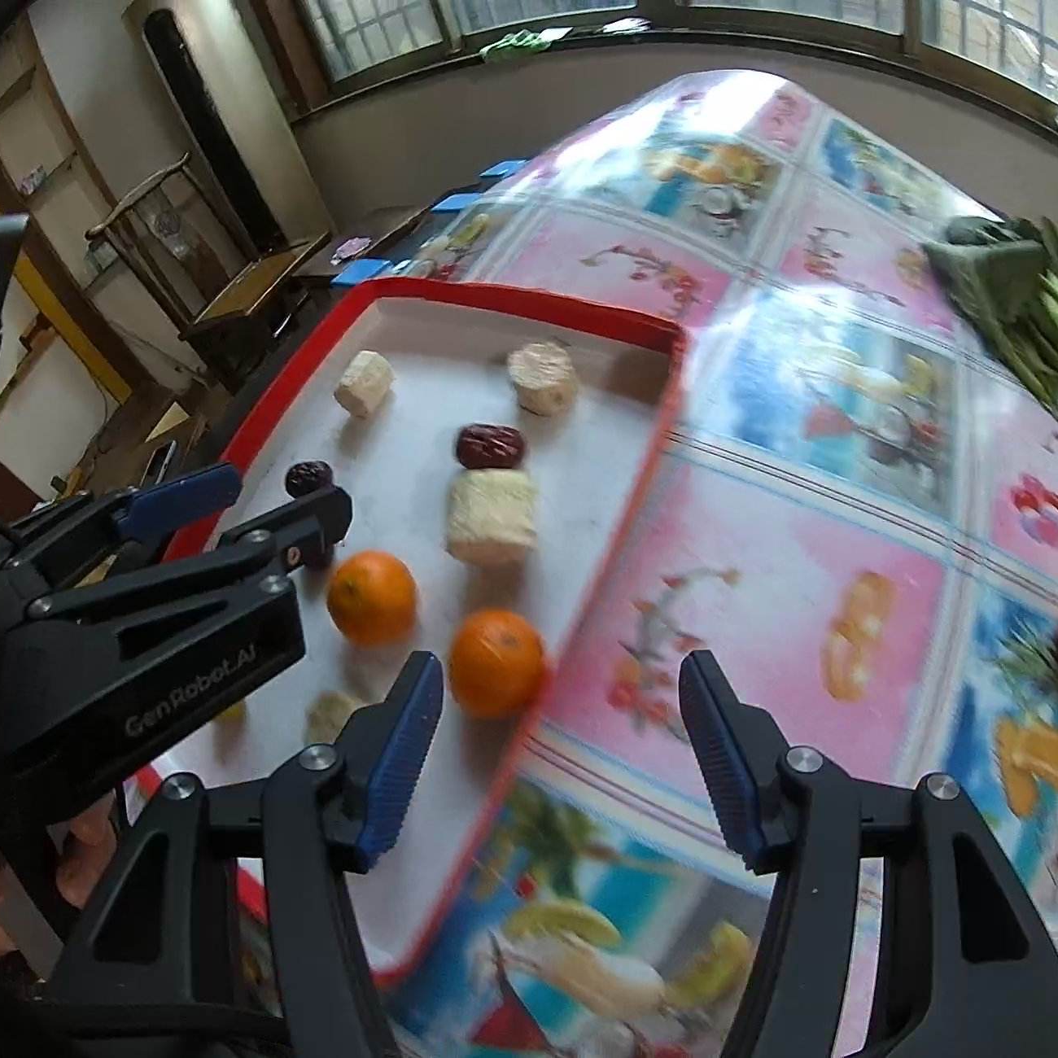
Against the orange at (371, 589), is the tray at (448, 339) down or up in the picture?
A) up B) down
A
which direction does the orange at (371, 589) need to be dragged to reach the pale cylindrical chunk at (544, 376), right or left?
A) left B) right
B
From what you can see, is the pale cylindrical chunk at (544, 376) narrow enough to fit between fingers opened to 40mm?
A) No B) Yes
B
In the camera image, is the orange at (371, 589) up or down from the pale cylindrical chunk at (544, 376)?
A) up B) down
B
What depth direction, closer to the camera or farther from it, takes the tray at (448, 339) to the orange at (371, 589)?
A) farther B) closer
B
What 3D move in camera directions (left/right, up/down, forward/back) takes the red date at (484, 446) to the position of the pale cylindrical chunk at (544, 376)?
A) right by 24mm / up by 34mm / forward by 10mm B) left by 24mm / down by 34mm / forward by 10mm C) right by 24mm / down by 34mm / forward by 10mm D) left by 24mm / up by 34mm / forward by 10mm
A
